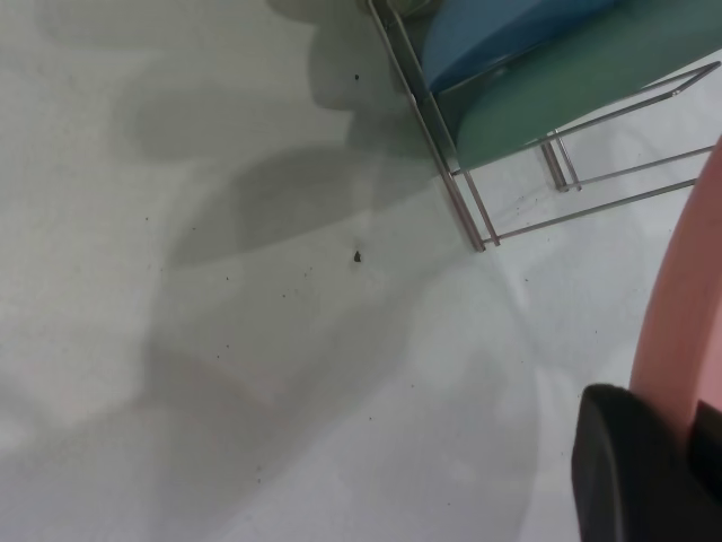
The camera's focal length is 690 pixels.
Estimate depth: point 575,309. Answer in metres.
0.39 metres

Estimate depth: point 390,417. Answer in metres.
0.29 metres

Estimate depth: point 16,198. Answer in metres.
0.20 metres

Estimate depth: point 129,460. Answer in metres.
0.21 metres

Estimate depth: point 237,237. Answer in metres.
0.25 metres

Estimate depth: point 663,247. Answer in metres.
0.46 metres

